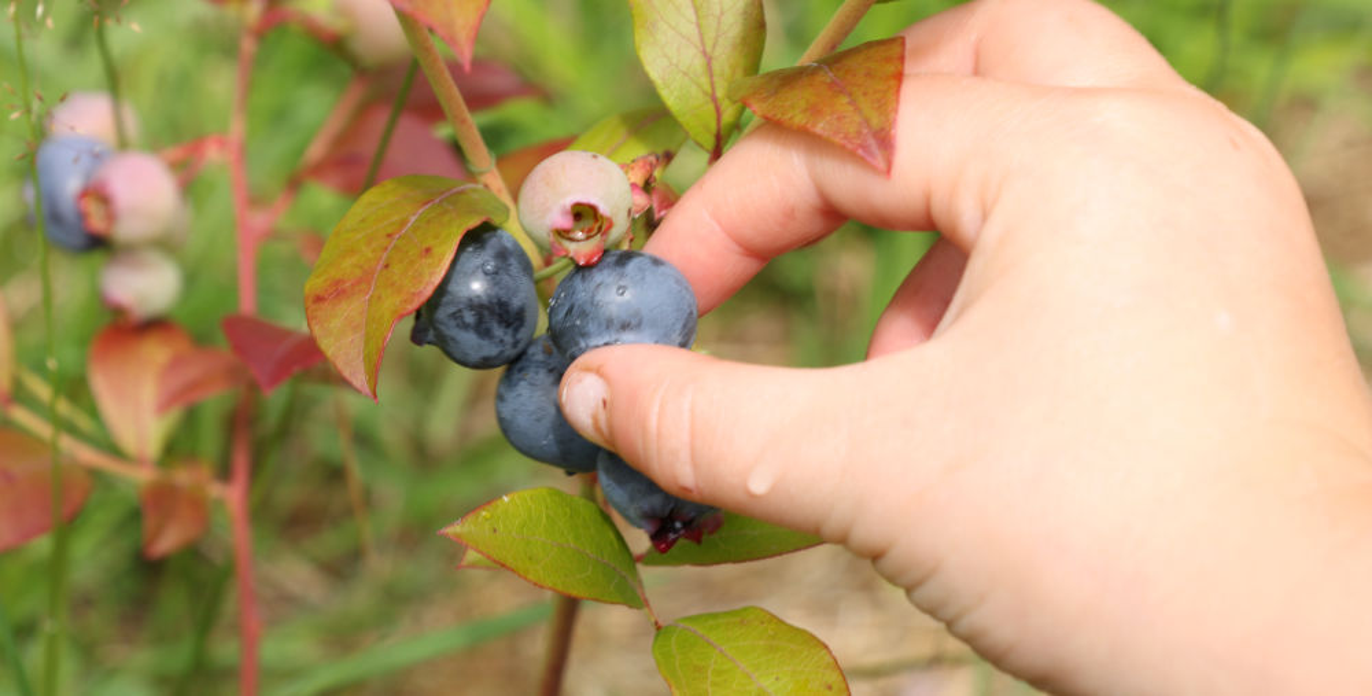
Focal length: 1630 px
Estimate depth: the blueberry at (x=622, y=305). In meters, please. Looks like 0.165 meters.
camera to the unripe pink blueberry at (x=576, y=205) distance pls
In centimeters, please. The unripe pink blueberry at (x=576, y=205) sits about 16.4 centimeters away.
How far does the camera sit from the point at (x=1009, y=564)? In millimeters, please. It's 157 millimeters away.
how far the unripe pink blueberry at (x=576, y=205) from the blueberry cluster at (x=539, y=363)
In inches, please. Around 0.9 inches.
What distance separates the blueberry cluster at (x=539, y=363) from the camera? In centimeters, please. Approximately 17.9 centimeters.
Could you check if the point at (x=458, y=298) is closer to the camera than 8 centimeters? No
